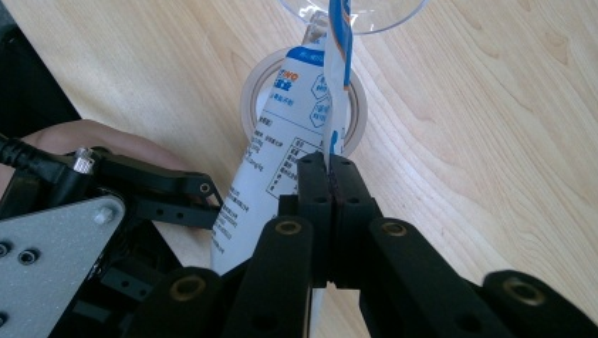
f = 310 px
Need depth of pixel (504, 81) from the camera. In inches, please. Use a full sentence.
As far as I can tell, pixel (504, 81) is 12.1 inches from the camera.
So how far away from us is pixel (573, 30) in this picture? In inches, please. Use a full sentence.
From where the picture was taken, pixel (573, 30) is about 12.5 inches away.
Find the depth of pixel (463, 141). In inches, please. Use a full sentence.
From the lens, pixel (463, 141) is about 11.8 inches away.
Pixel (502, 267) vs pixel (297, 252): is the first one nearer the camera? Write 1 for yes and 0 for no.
0
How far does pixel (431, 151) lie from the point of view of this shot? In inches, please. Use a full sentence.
The estimated depth of pixel (431, 151) from the camera is 11.7 inches.
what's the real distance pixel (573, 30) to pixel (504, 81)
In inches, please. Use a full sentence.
The 3D distance between pixel (573, 30) and pixel (504, 81) comes to 3.7 inches.
